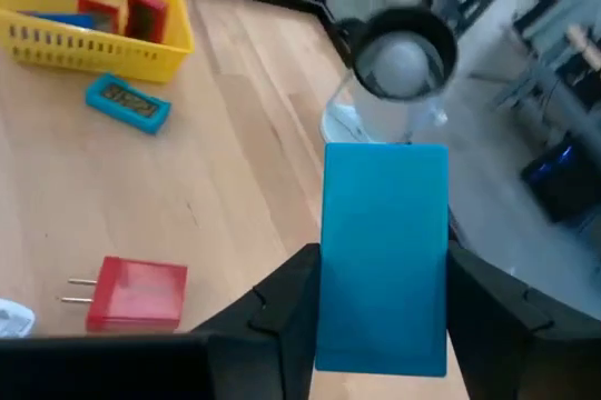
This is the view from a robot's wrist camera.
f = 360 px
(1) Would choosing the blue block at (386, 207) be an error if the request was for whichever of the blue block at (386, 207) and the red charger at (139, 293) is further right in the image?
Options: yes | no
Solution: no
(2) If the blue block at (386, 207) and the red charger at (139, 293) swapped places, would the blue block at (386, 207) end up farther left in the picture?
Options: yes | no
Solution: yes
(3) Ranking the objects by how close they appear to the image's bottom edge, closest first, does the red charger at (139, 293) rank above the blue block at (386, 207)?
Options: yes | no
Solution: yes
